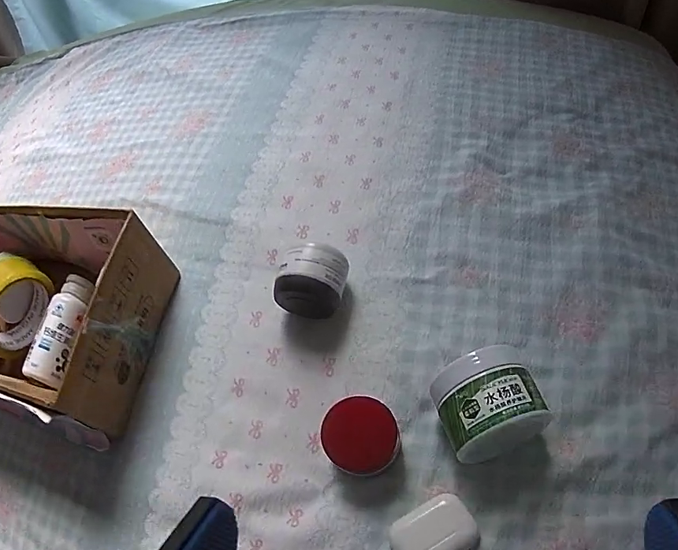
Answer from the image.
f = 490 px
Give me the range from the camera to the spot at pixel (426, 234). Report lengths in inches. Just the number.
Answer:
16.6
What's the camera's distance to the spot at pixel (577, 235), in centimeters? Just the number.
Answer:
39.1
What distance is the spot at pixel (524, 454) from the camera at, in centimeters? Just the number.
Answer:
30.6
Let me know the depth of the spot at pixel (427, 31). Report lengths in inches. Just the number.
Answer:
23.5
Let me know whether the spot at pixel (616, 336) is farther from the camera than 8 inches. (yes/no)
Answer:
yes
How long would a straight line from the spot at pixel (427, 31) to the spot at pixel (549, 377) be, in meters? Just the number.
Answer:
0.496
